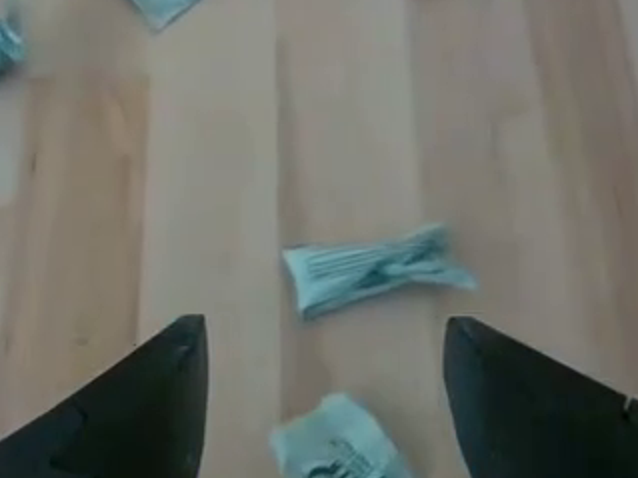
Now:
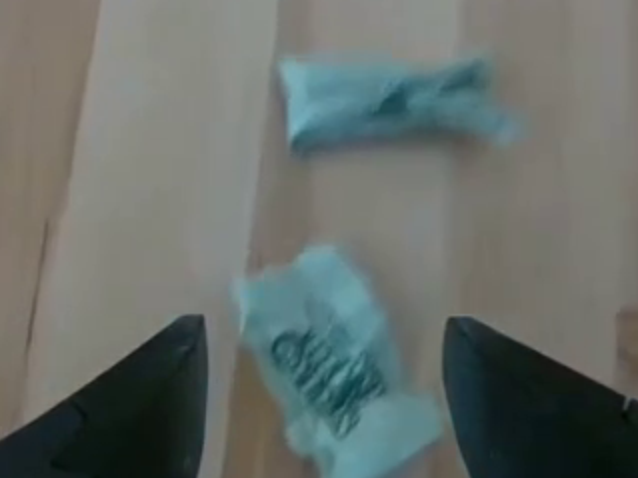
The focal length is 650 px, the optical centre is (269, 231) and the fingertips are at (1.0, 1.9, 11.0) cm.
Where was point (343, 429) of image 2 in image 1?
out of view
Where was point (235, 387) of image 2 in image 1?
out of view
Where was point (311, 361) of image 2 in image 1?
out of view
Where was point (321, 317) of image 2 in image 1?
[343, 451]
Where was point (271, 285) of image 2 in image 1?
[299, 431]
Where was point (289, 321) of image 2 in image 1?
[318, 458]
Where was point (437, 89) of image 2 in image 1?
[407, 259]
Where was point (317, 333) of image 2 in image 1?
[341, 463]
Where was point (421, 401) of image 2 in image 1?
out of view
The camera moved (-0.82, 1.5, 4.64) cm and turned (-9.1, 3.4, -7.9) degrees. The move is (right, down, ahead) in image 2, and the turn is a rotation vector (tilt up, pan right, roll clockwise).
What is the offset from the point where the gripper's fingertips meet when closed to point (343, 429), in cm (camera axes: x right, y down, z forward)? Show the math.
Same point in image 1: out of view, so can't triangulate
Estimated depth ≈ 13.7 cm
Right of the camera = (x - centre x) × depth / focal length = (343 - 269) × 13.7 / 650 = 1.6 cm
Down from the camera = (y - centre y) × depth / focal length = (429 - 231) × 13.7 / 650 = 4.2 cm
From the fingertips = (right, down, depth) - fingertips = (1.6, 4.2, 13.7) - (1.0, 1.9, 11.0) = (0.6, 2.3, 2.7) cm
If I closed now, would that point be between the fingertips? no
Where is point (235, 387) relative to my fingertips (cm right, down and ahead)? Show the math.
Same point in image 1: out of view, so can't triangulate
Estimated depth ≈ 14.6 cm
Right of the camera = (x - centre x) × depth / focal length = (235 - 269) × 14.6 / 650 = -0.8 cm
Down from the camera = (y - centre y) × depth / focal length = (387 - 231) × 14.6 / 650 = 3.5 cm
From the fingertips = (right, down, depth) - fingertips = (-0.8, 3.5, 14.6) - (1.0, 1.9, 11.0) = (-1.8, 1.6, 3.6) cm
If I closed now, would that point be between the fingertips? no
